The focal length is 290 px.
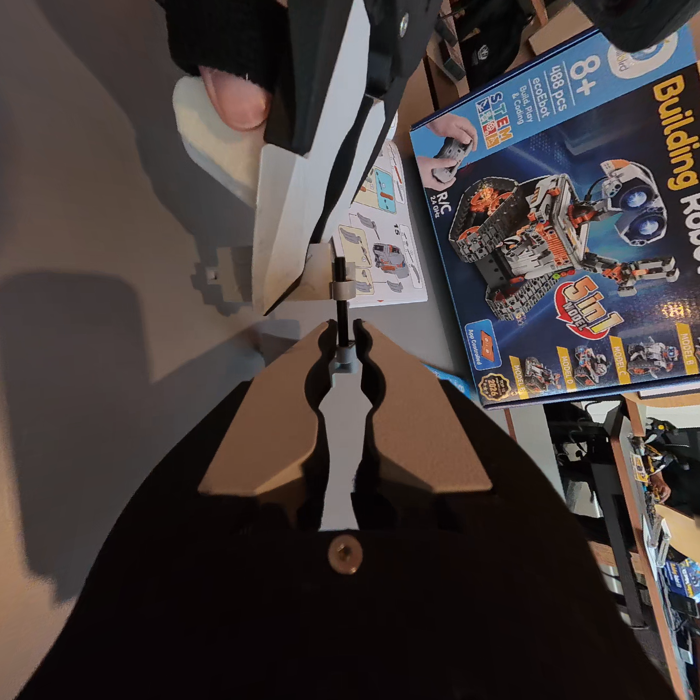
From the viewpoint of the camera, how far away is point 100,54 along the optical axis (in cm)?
15.3

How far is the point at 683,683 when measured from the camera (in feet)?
4.228

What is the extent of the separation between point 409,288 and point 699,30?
0.987 ft

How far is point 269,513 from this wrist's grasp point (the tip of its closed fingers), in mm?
106

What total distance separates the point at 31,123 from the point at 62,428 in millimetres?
135

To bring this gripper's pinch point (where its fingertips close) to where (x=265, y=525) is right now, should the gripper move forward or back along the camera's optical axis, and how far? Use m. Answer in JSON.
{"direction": "back", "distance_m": 0.096}

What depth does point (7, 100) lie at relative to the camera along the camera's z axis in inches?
4.96

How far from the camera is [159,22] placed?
6.94 inches

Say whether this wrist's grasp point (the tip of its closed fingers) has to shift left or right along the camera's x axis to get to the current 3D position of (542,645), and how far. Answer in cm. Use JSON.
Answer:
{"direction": "right", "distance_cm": 2.8}

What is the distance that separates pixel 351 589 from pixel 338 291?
10.2cm

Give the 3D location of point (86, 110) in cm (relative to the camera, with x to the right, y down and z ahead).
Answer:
(-13.0, -11.8, 14.5)

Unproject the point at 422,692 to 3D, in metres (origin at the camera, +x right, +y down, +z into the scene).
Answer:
(0.009, 0.043, 0.037)

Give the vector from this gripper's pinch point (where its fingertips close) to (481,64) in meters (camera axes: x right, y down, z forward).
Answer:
(0.877, -1.893, 1.809)

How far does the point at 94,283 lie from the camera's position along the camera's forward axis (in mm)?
136

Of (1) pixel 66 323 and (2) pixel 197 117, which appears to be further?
(1) pixel 66 323

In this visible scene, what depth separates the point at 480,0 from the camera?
5.708 feet

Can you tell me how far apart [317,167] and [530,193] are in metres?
0.279

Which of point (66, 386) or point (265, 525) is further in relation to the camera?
point (66, 386)

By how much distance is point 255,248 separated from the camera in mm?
109

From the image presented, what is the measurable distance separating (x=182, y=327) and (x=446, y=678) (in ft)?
0.550

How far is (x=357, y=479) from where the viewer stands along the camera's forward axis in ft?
0.722

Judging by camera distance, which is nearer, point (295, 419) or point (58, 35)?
point (295, 419)

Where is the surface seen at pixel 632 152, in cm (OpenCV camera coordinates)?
(24.5, -17.1, 25.5)

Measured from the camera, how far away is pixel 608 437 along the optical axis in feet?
4.715

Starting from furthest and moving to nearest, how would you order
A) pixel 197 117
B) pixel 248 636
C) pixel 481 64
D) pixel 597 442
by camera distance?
pixel 481 64 → pixel 597 442 → pixel 197 117 → pixel 248 636

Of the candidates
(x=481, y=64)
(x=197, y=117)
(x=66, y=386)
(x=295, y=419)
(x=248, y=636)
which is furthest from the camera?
(x=481, y=64)

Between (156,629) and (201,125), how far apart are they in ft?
0.442
